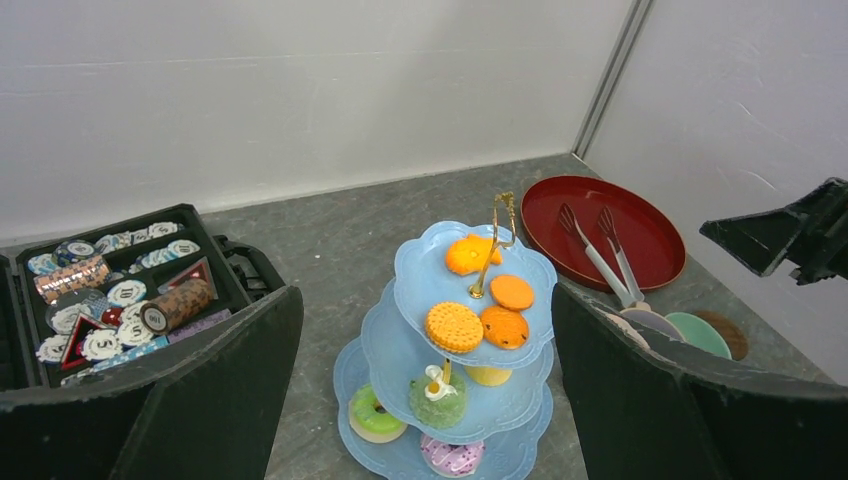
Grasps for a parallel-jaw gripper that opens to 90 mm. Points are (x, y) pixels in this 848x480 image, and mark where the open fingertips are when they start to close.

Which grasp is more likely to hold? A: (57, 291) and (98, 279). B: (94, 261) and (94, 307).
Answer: B

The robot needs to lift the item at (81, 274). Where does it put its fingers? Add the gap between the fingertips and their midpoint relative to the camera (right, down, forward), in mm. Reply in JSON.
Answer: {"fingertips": [[32, 299], [120, 271]], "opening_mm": 87, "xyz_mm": [-423, 52, 513]}

